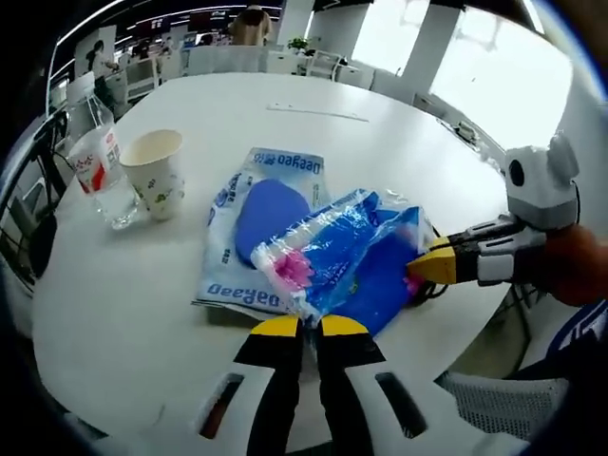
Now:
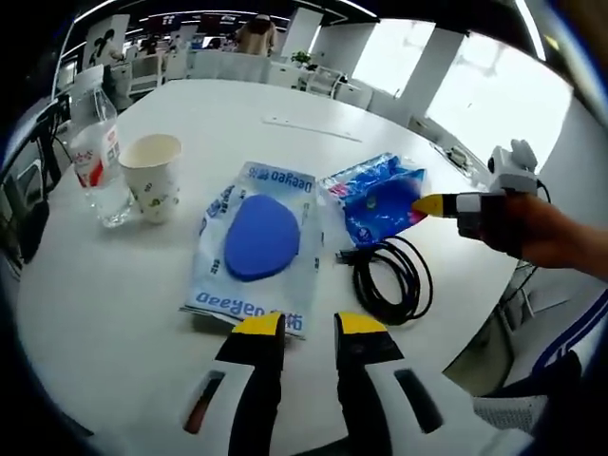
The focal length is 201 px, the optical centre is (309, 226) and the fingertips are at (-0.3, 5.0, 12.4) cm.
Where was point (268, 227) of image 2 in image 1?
[278, 211]
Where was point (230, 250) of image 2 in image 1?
[240, 238]
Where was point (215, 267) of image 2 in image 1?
[226, 257]
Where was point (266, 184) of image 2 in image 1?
[273, 169]
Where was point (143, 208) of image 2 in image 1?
[150, 206]
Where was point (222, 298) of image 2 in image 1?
[235, 288]
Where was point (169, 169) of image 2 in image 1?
[172, 163]
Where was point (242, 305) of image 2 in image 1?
[256, 294]
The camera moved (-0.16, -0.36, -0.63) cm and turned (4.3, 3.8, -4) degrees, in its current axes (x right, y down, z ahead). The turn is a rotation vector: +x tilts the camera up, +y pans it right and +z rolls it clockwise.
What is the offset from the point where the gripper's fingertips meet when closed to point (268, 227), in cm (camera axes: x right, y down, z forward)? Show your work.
Same point in image 1: (278, 211)
Lens distortion: small
Without the rotation = (278, 211) rotated by (-4.3, -3.8, 4) degrees = (265, 223)
Disparity in y = 223 - 227 = -4 px, too small to triangulate
Estimated depth ≈ 21.4 cm
Right of the camera = (x - centre x) * depth / focal length = (268 - 309) * 21.4 / 201 = -4.4 cm
Down from the camera = (y - centre y) * depth / focal length = (227 - 226) * 21.4 / 201 = 0.1 cm
From the fingertips = (right, down, depth) - fingertips = (-4.4, 0.1, 21.4) - (-0.3, 5.0, 12.4) = (-4.1, -4.9, 9.0) cm
Between the fingers? no
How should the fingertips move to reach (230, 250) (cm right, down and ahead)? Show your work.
Same point in image 1: (240, 238)
Lens distortion: small
Without the rotation = (240, 238) rotated by (-4.3, -3.8, 4) degrees = (223, 248)
Disparity in x = 223 - 230 = -7 px, too small to triangulate
Estimated depth ≈ 18.3 cm
Right of the camera ≈ -7.7 cm
Down from the camera ≈ 2.3 cm
From the fingertips = (right, down, depth) - fingertips = (-7.7, 2.3, 18.3) - (-0.3, 5.0, 12.4) = (-7.4, -2.7, 5.9) cm
Between the fingers? no
